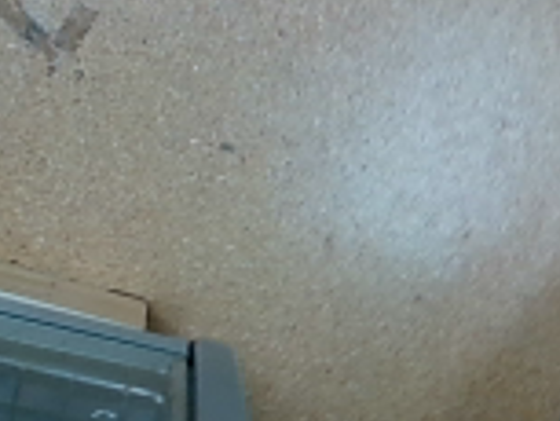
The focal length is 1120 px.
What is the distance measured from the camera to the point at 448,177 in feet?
1.784

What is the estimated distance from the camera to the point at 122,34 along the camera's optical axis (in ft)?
1.707

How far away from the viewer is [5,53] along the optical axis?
0.516 m

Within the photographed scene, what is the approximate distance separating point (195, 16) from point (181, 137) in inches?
2.20

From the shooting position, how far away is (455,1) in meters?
0.535

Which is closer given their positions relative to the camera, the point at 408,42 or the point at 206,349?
the point at 206,349

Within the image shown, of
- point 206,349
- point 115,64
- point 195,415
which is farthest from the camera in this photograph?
point 115,64

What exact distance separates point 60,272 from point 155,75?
10.4cm

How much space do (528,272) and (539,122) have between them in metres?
0.073

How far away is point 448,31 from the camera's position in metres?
0.536

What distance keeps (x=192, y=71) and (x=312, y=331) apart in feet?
0.453

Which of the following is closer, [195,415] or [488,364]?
[195,415]

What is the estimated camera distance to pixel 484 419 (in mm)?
559

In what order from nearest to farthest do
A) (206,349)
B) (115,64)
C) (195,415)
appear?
1. (195,415)
2. (206,349)
3. (115,64)

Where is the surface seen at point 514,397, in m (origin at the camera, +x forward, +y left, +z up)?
(0.560, -0.116, -0.093)

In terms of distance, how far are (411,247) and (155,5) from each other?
0.167 meters

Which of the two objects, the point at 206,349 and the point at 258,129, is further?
the point at 258,129

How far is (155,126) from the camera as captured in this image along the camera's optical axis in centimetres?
52.6

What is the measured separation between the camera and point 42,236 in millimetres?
527

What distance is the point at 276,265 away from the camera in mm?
540

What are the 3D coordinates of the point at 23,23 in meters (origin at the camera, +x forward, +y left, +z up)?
(0.516, 0.118, 0.086)

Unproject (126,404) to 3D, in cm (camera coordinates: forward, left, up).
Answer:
(40.9, 5.7, -7.2)

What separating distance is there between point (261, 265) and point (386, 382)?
8.6 cm
